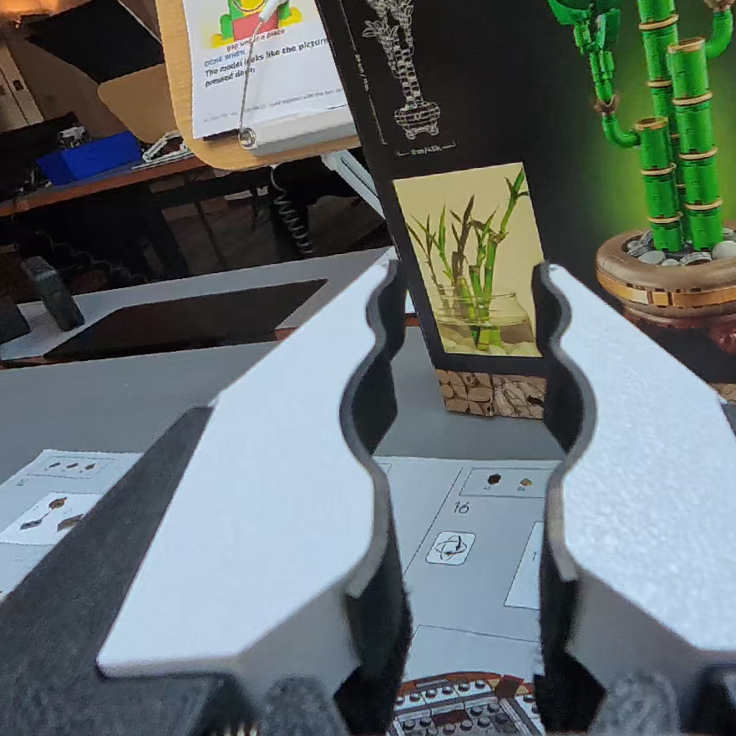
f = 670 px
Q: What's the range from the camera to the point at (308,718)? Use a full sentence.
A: The camera's distance to the point at (308,718) comes out to 0.062 metres.
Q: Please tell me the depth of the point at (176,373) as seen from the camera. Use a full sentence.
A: From where the picture was taken, the point at (176,373) is about 0.514 metres away.
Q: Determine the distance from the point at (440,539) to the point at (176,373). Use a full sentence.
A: Going straight from the point at (440,539) to the point at (176,373) covers 0.308 metres.
